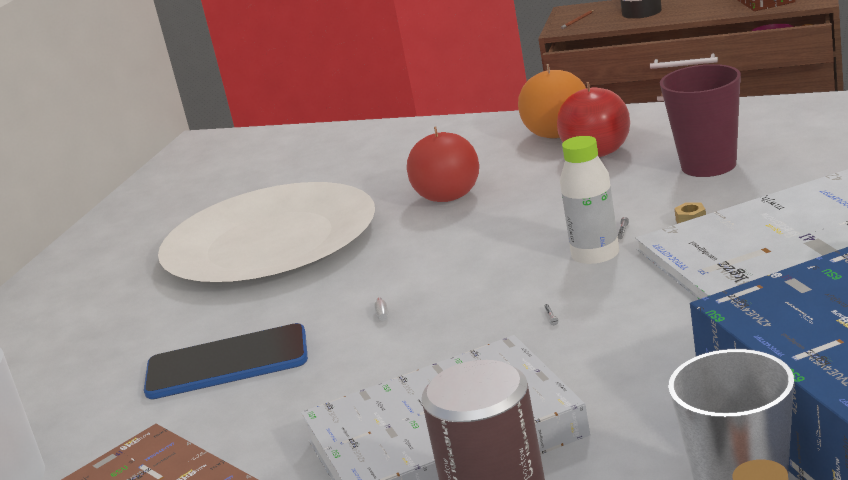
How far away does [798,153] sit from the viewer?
133.4cm

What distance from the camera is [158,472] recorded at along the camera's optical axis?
999 mm

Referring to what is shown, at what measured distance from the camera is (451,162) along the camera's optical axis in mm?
1346

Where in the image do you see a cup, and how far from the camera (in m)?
(704,117), 1.288 m

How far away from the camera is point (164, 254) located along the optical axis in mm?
1361

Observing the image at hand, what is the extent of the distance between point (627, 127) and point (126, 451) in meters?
0.64

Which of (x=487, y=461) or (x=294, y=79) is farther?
(x=294, y=79)

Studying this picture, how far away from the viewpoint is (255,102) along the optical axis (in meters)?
2.13

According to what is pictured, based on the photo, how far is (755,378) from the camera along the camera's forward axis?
2.777ft

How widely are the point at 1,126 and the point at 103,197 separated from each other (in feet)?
0.64

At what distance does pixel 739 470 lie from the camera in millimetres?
750

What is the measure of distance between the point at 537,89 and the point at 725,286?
42.9 centimetres

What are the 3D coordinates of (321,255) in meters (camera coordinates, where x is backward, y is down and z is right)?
(-1.288, 0.015, -0.099)

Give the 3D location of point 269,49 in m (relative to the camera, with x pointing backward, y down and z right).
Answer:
(-2.081, -0.296, -0.240)

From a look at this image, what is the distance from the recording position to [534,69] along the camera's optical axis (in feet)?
14.16

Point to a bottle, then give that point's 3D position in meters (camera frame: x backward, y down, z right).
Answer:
[588, 202], at (-1.176, -0.033, 0.145)

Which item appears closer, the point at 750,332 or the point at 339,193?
the point at 750,332

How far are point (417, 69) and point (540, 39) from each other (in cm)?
95.2

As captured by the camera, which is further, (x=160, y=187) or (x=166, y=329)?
(x=160, y=187)
